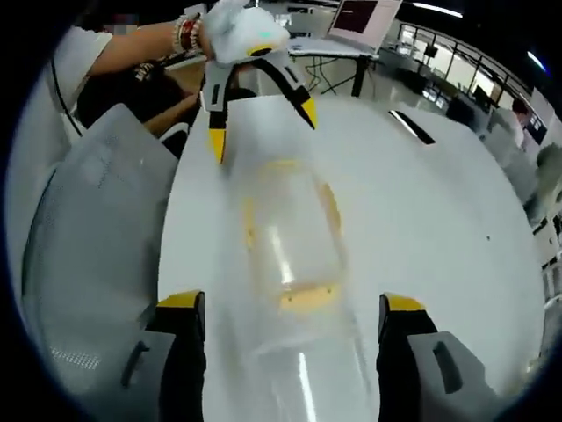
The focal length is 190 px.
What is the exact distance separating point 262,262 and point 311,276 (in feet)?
0.185

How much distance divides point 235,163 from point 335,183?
6.36 inches

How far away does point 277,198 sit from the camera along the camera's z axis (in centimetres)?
25.1

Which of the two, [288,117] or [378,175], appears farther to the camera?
[288,117]

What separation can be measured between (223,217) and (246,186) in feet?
0.187

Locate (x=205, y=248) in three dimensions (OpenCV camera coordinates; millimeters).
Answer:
(-99, 43, 212)

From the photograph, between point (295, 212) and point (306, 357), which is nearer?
point (306, 357)

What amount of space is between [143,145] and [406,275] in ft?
1.423

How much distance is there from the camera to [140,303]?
171mm

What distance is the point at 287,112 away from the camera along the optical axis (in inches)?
14.91

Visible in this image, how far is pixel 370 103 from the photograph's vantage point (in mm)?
448

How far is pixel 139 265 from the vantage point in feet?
0.635

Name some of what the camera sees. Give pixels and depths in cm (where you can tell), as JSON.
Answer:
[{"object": "counter", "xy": [439, 202], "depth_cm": 25.7}, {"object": "beaded bracelet", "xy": [184, 33]}]

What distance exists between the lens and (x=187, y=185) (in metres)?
0.264

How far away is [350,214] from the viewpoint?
0.787 ft

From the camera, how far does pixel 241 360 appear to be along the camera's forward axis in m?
0.146

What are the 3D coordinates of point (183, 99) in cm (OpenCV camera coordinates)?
(-41.3, -45.4, 55.5)

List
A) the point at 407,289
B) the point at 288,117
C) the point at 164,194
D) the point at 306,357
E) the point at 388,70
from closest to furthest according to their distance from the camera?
the point at 306,357, the point at 407,289, the point at 164,194, the point at 288,117, the point at 388,70
